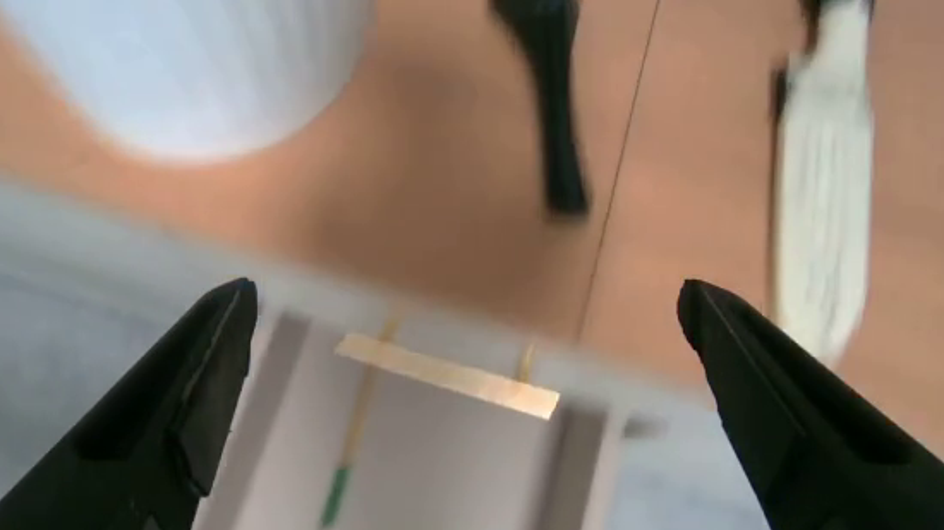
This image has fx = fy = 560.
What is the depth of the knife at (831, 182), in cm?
28.6
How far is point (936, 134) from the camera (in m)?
0.300
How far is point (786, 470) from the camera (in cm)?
8.8
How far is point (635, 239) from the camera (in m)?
0.269
